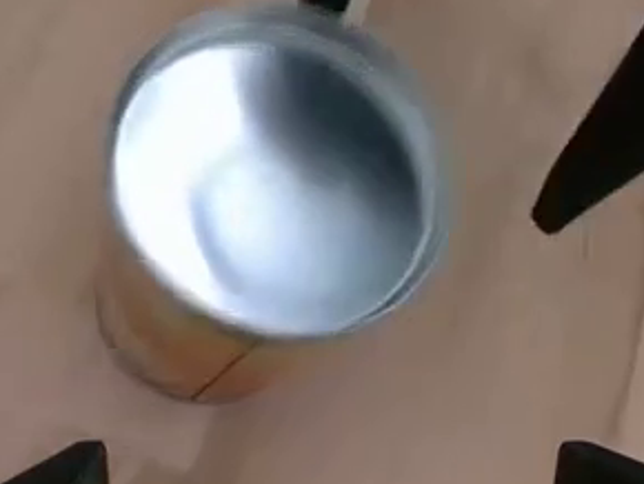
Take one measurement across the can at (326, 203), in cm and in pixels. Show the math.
Physical size ≈ 6.6 cm
Edges: (112, 203), (445, 203)
Size in the image = 445 - 112 = 333 px
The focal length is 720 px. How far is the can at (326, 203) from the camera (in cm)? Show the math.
Distance = focal length * physical size / size in the image = 720 * 6.6 / 333 = 14.3 cm
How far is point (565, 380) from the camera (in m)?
0.258
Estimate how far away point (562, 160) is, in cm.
20.8
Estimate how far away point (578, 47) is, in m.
0.289
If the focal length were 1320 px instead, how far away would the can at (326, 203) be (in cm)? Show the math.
Distance = focal length * physical size / size in the image = 1320 * 6.6 / 333 = 26.2 cm
